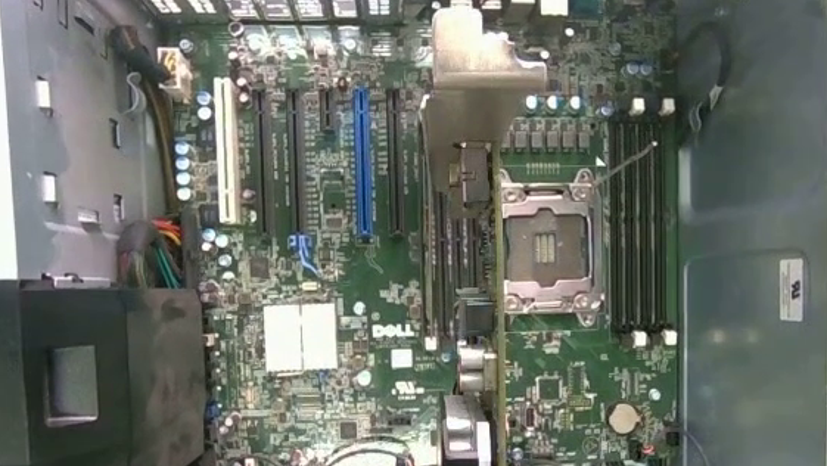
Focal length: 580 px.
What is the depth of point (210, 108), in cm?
35.2
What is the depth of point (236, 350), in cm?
36.5
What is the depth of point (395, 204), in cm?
36.6
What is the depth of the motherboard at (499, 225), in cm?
36.9
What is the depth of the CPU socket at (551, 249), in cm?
37.5
